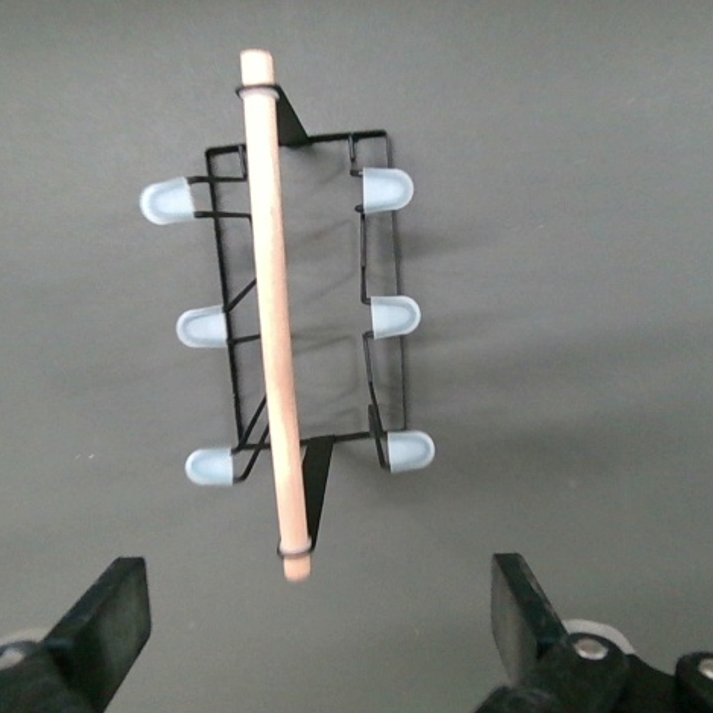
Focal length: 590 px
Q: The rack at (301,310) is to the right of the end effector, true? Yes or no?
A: No.
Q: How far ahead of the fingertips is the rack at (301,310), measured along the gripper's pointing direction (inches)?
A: 11.4
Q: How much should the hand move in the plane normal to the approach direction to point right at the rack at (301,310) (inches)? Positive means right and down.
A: [-1.3, -3.3]
